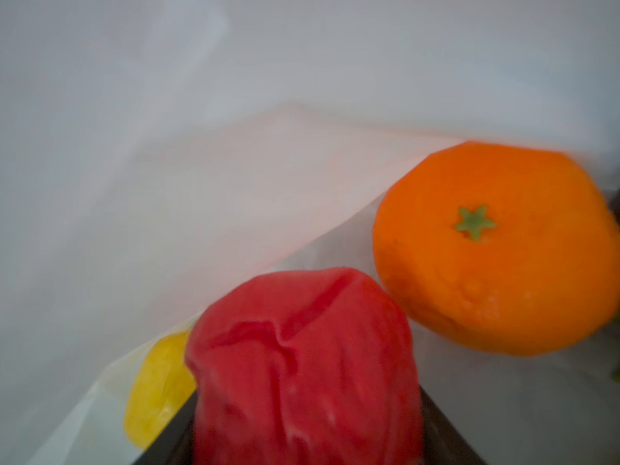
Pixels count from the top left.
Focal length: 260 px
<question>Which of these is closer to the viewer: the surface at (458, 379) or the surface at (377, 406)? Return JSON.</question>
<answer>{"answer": "surface at (377, 406)"}</answer>
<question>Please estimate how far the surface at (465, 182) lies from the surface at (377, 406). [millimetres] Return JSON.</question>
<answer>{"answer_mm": 68}</answer>
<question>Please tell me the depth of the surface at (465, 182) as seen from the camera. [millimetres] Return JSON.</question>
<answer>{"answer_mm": 86}</answer>
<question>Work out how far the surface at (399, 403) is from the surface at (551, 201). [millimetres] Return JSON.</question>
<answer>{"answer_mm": 66}</answer>
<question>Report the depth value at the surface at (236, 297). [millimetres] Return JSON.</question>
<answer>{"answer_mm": 75}</answer>
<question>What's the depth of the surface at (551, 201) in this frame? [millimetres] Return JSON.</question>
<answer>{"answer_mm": 73}</answer>
